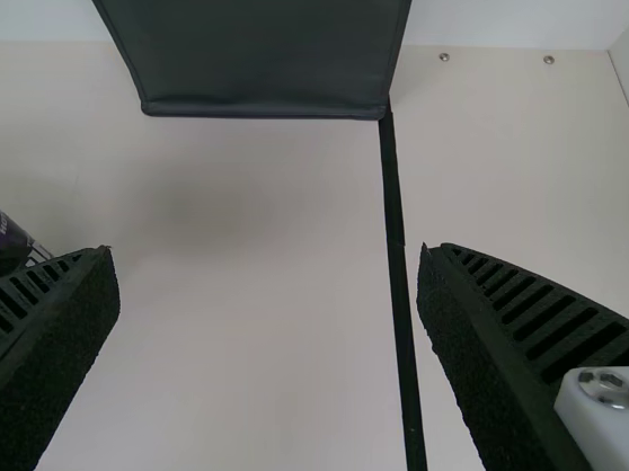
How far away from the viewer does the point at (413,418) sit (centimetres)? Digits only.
40.0
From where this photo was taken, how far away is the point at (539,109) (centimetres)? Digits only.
55.2
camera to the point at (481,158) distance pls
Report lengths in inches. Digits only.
20.4
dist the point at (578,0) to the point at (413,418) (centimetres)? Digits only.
52.0
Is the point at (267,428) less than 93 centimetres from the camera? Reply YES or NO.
YES
